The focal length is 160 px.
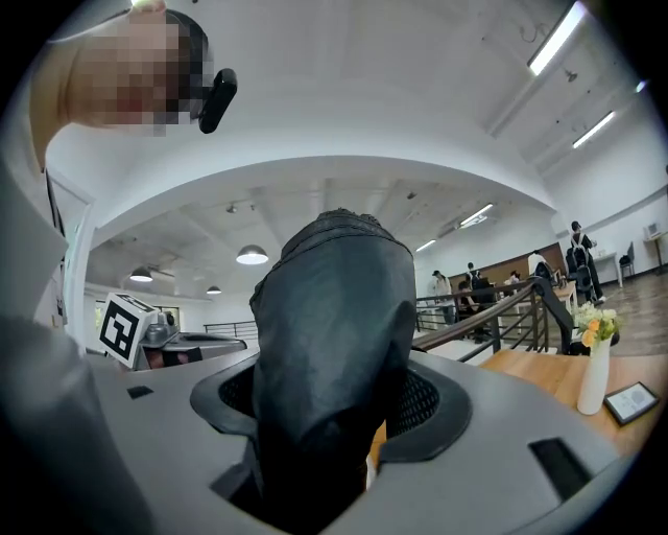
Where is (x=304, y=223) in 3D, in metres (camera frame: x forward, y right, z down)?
(4.586, -0.865, -1.352)

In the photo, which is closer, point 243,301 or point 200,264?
point 200,264

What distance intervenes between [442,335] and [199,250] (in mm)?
5854

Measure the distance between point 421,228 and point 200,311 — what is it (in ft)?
31.63

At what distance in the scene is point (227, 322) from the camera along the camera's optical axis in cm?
586.9

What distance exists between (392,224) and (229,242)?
17.481 feet

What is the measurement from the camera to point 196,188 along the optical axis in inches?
33.81

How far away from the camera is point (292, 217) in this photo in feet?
13.78

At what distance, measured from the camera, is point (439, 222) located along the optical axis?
498.1 cm

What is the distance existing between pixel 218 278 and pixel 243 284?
1134 mm

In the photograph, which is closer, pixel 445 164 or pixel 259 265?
pixel 445 164

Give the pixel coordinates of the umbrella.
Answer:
(334, 334)

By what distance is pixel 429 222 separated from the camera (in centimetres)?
501.8

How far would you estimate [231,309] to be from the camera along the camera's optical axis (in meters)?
6.03

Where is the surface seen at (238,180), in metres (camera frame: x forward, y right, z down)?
(0.932, -0.664, -0.618)

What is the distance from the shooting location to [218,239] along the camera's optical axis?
3903mm

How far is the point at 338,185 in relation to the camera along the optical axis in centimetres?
316.9

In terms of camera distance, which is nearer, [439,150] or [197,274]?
[439,150]
